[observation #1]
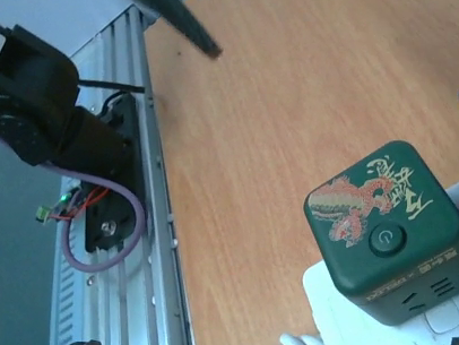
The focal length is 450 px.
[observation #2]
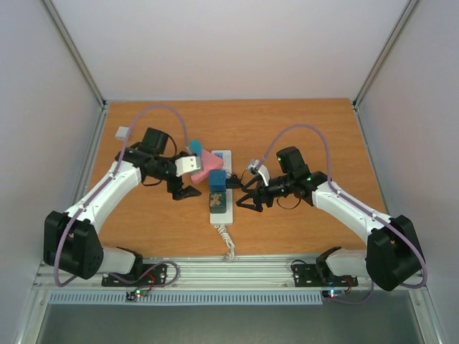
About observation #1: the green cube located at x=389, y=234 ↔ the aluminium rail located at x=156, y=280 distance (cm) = 24
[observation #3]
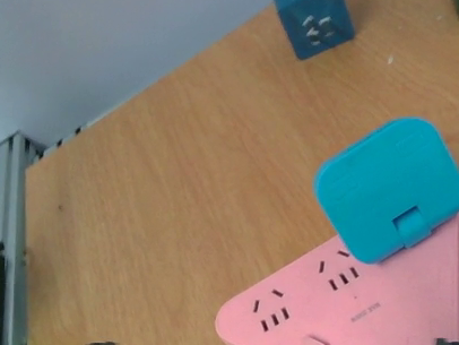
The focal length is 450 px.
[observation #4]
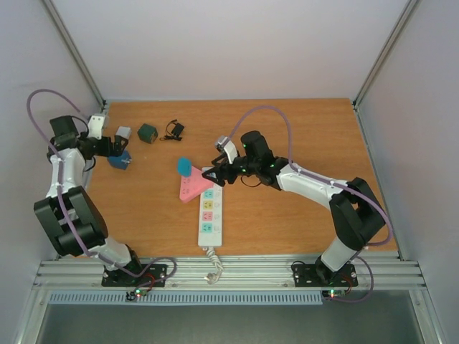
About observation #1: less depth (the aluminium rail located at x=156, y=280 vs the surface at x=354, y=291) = surface at x=354, y=291
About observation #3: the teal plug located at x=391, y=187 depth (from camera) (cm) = 20
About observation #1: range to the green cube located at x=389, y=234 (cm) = 17
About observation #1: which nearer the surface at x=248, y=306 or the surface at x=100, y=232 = surface at x=248, y=306
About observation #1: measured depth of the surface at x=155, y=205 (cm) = 42
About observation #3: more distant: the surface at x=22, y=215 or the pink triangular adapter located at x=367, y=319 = surface at x=22, y=215
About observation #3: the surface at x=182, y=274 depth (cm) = 35
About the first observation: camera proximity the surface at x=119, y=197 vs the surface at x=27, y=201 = surface at x=119, y=197
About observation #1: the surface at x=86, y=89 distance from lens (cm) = 63
